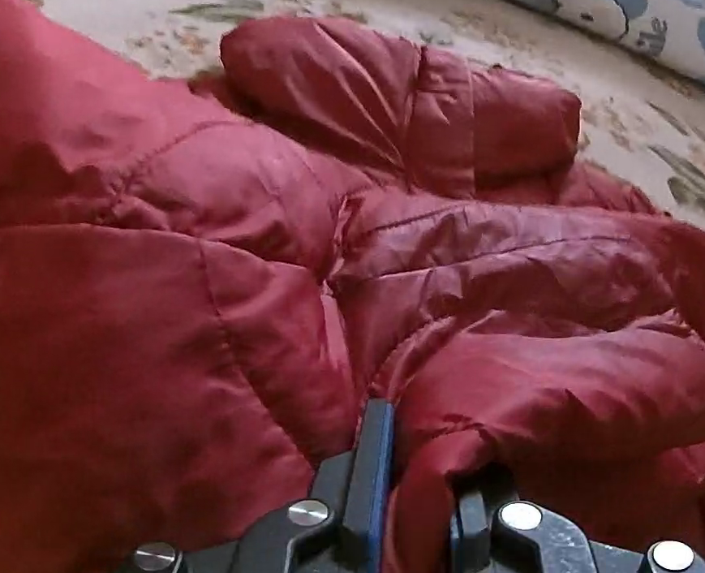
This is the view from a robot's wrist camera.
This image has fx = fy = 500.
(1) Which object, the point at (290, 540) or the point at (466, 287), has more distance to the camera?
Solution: point at (466, 287)
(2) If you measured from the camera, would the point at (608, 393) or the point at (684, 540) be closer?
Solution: point at (608, 393)
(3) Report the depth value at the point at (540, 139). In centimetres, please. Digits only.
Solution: 31.0
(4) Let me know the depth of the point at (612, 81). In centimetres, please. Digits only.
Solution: 55.1
